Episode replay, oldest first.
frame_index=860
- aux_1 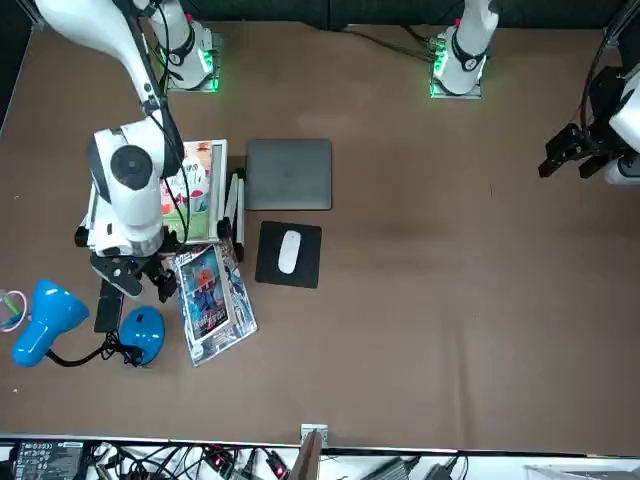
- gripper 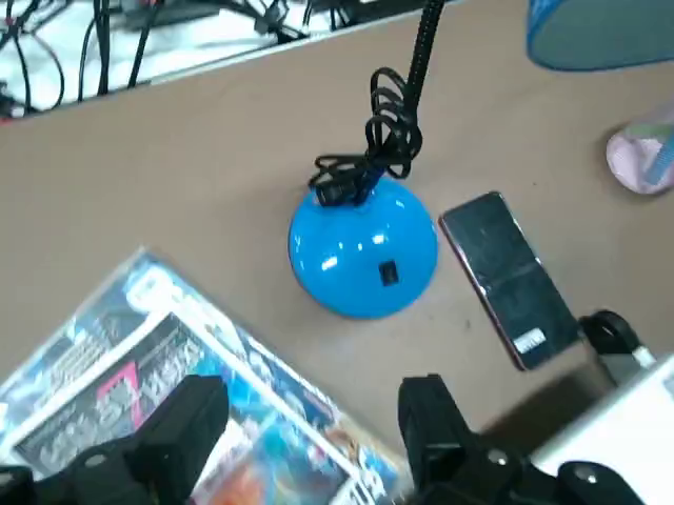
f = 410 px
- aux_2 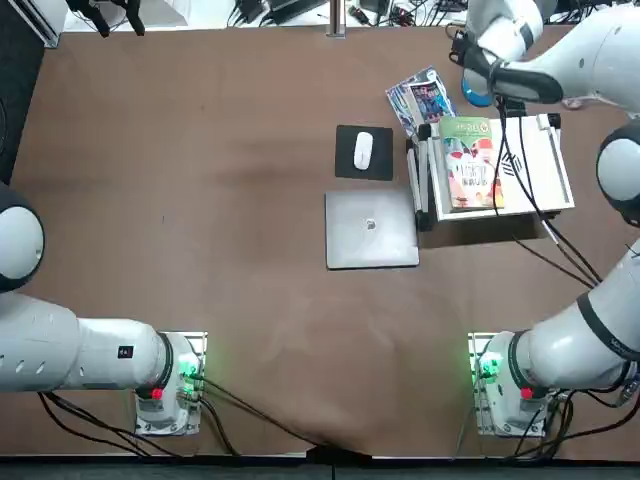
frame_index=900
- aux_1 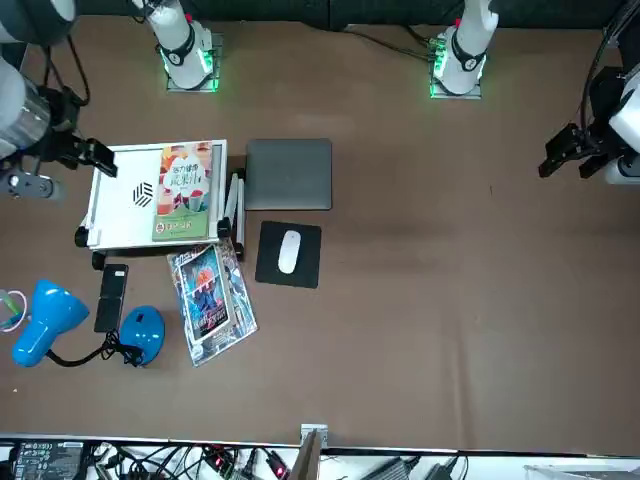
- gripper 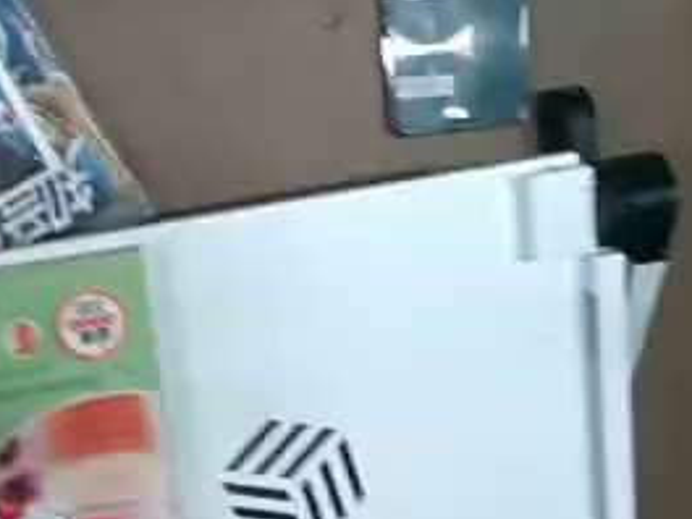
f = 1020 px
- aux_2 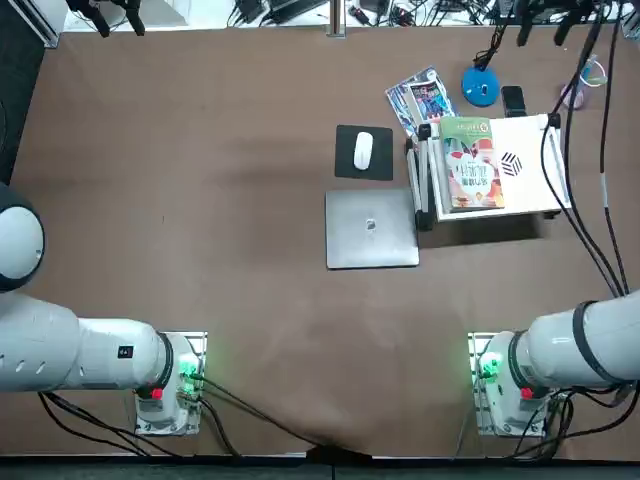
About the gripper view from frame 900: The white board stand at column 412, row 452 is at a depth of 18.5 in.
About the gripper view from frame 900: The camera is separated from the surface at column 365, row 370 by 18.1 in.
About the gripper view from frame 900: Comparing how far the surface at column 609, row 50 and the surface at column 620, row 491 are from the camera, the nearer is the surface at column 620, row 491.
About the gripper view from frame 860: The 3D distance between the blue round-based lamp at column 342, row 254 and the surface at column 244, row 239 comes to 3.5 in.
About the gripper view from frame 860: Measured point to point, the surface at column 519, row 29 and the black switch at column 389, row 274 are 14.4 in apart.
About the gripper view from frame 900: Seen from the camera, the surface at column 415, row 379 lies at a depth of 18.3 in.
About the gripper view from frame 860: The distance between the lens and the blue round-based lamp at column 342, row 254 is 14.6 in.
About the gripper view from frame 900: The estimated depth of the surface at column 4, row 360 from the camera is 16.0 in.
